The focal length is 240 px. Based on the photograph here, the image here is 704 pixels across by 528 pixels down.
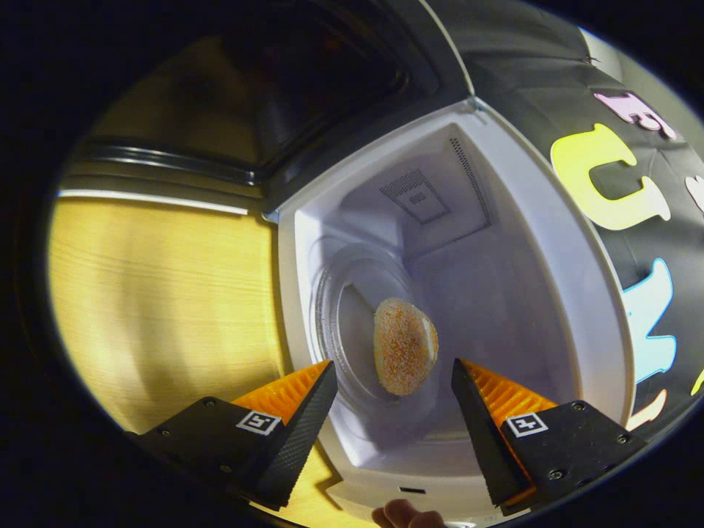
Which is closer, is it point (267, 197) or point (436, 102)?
point (436, 102)

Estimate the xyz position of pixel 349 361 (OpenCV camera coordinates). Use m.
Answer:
(-0.005, 0.095, 0.186)

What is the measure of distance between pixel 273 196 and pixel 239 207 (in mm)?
35

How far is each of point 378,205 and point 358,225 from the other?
0.118 ft

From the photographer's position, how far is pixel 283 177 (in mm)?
194

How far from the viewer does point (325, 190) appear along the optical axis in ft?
0.668

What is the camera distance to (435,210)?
1.007 feet

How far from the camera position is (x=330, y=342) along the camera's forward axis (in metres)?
0.183

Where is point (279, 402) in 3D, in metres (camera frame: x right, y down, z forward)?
(-0.040, 0.076, 0.093)

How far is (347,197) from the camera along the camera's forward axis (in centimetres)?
22.4

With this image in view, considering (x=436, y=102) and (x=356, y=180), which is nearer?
(x=436, y=102)

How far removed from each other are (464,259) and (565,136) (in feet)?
1.724

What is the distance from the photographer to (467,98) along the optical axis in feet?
0.384

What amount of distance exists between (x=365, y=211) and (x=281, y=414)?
0.237 meters

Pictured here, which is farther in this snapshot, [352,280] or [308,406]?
[352,280]

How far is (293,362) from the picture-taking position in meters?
0.177

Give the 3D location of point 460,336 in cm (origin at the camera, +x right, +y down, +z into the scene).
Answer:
(17.6, 13.8, 34.2)

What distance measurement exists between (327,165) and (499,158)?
0.138m

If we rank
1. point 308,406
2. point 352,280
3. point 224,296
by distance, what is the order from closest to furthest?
1. point 308,406
2. point 224,296
3. point 352,280

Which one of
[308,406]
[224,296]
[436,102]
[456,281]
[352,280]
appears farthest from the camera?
[456,281]

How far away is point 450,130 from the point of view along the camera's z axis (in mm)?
141

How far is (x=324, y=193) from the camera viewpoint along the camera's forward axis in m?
0.206

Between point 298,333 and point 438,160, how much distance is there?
21.0 cm
